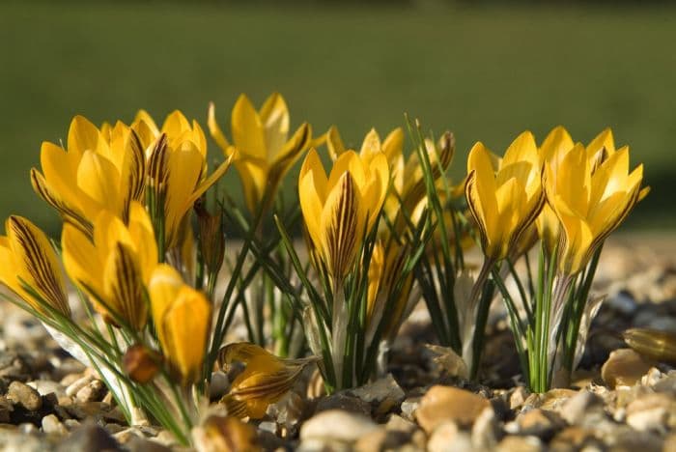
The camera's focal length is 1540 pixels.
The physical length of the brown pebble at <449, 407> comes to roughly 0.022 metres.
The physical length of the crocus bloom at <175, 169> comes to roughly 0.040 metres.
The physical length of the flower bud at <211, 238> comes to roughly 0.024 metres.
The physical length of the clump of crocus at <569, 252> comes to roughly 0.085 metres.
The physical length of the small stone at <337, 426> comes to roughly 0.021 metres.
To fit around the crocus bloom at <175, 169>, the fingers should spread 0.025 metres.
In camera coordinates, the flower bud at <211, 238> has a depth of 0.497 metres.
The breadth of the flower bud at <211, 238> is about 0.008 metres.
